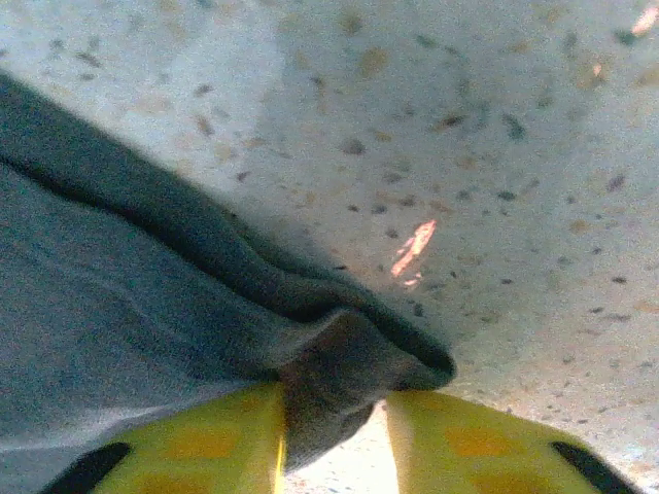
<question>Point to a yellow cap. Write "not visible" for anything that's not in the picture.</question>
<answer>not visible</answer>
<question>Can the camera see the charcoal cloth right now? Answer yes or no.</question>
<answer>yes</answer>
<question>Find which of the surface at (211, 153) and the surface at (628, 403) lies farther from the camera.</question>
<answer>the surface at (628, 403)</answer>
